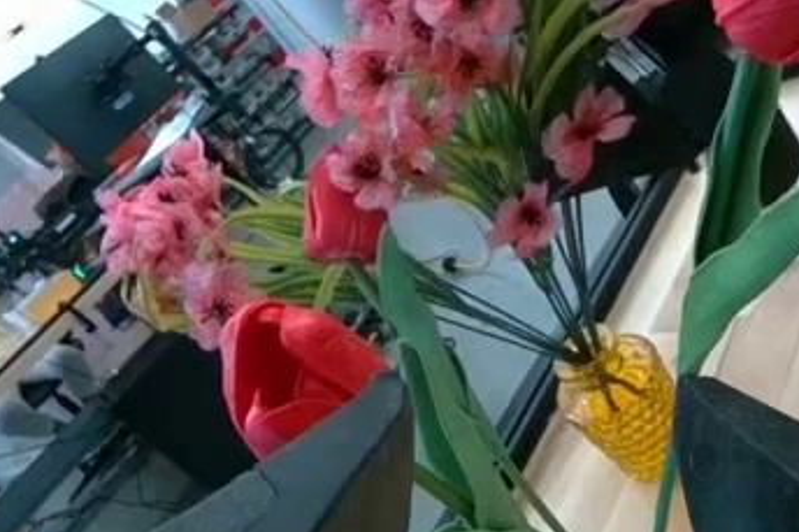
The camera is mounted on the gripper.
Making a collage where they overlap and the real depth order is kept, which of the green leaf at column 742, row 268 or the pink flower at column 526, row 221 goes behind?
the pink flower
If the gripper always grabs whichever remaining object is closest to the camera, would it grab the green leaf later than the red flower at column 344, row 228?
no
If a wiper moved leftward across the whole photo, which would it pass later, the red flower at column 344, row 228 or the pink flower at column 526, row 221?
the red flower
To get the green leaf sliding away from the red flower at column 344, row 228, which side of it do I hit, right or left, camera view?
left
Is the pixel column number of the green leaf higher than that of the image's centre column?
yes
